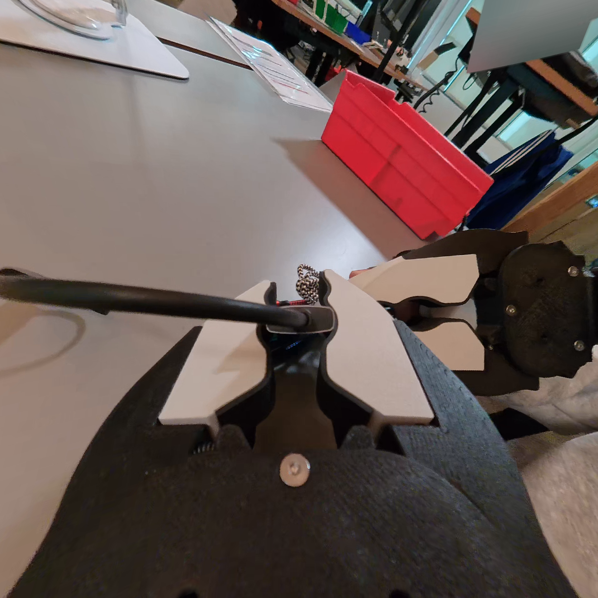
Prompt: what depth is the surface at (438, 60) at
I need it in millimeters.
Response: 4522 mm

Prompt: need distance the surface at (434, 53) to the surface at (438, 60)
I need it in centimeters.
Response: 162.9 cm

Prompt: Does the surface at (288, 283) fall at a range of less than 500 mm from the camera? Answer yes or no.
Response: Yes

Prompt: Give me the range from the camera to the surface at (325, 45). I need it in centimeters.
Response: 216.9 cm

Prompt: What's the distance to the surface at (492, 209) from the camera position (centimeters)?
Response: 163.7 cm

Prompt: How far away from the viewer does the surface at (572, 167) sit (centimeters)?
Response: 375.9 cm

